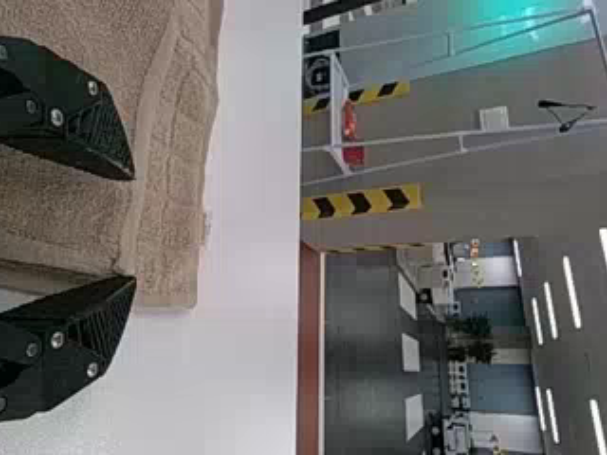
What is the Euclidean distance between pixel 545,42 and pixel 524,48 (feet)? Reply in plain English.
Approximately 0.3 ft.
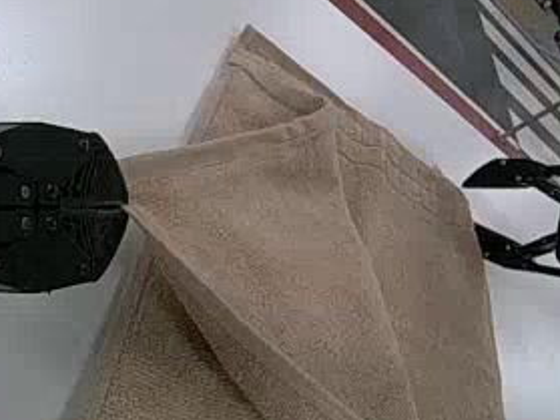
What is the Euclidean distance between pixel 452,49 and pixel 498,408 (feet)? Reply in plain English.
Approximately 13.0 ft.
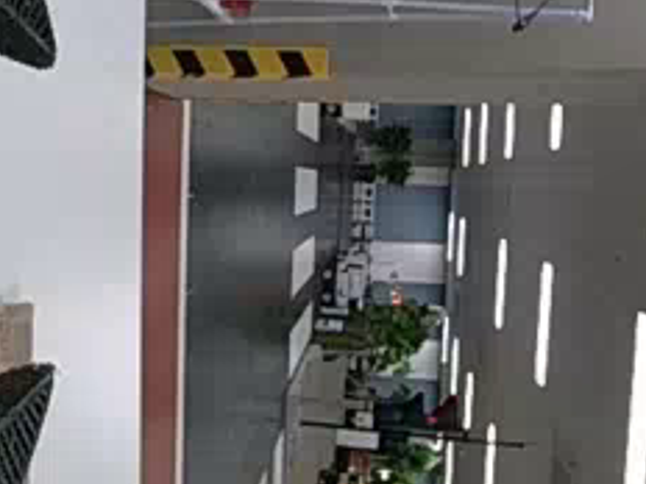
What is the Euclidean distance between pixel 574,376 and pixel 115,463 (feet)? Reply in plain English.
Approximately 18.0 ft.
